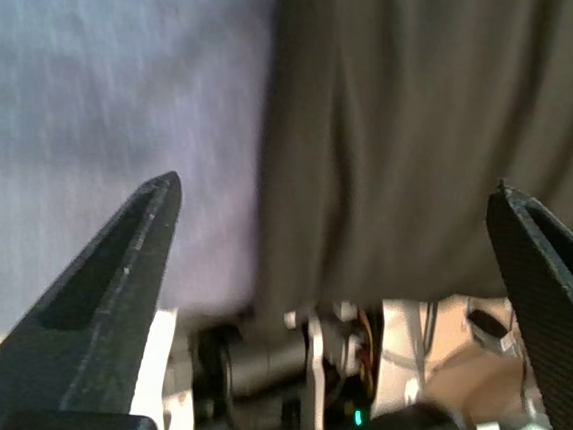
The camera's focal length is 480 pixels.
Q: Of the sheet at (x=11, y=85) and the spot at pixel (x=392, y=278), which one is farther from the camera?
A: The spot at pixel (x=392, y=278).
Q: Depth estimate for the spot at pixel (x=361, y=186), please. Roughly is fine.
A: 172mm.
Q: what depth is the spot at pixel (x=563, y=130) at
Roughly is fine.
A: 209mm.
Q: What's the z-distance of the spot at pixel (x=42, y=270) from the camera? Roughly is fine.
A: 143mm.
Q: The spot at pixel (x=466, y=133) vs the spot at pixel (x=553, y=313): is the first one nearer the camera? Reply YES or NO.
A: NO.
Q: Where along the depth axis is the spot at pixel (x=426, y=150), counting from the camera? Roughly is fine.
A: 178mm.
